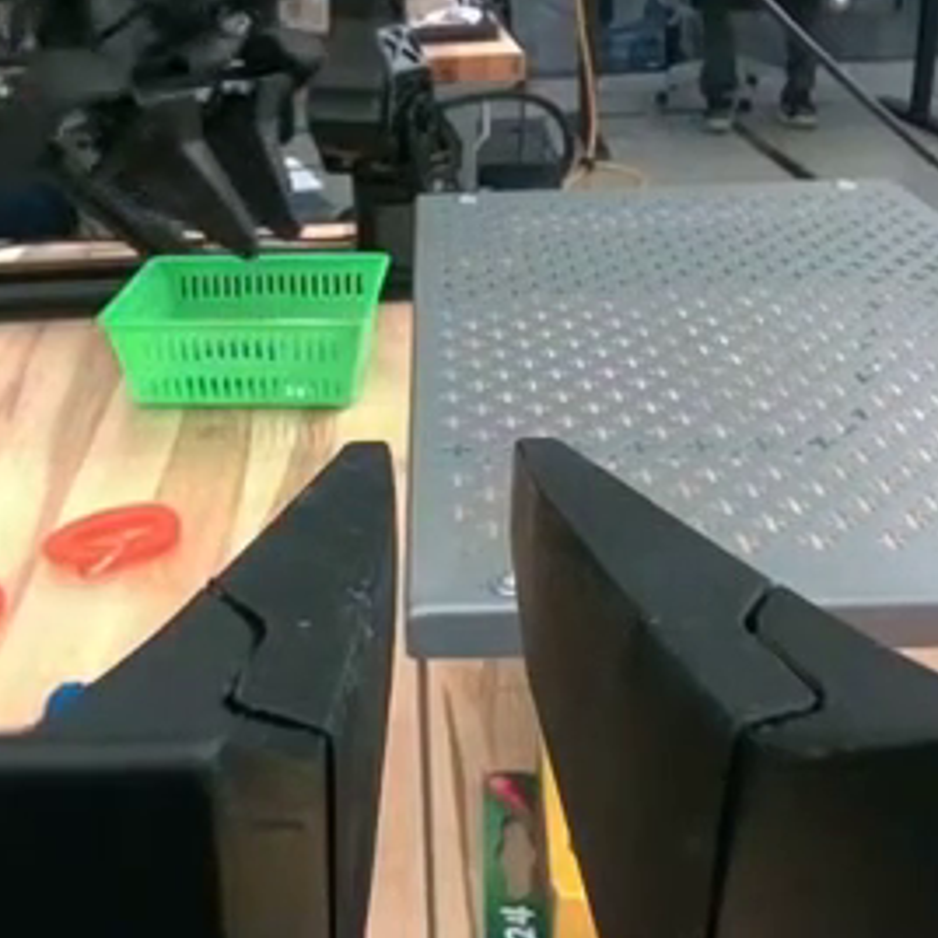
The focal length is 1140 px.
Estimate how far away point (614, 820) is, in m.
0.080
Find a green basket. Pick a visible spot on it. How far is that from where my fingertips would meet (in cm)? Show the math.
Where the fingertips would meet: pixel (477, 507), depth ≈ 10.9 cm
Green basket: pixel (243, 334), depth ≈ 61.5 cm
Forward = object depth - fingertip depth = 61.5 - 10.9 = 50.6 cm
Right of the fingertips ≈ -7.8 cm
Down from the fingertips ≈ -0.8 cm
Total distance = √(forward² + right² + down²) = √(50.6² + (-7.8)² + (-0.8)²) = 51.2 cm
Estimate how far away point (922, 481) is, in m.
0.274
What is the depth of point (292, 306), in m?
0.716
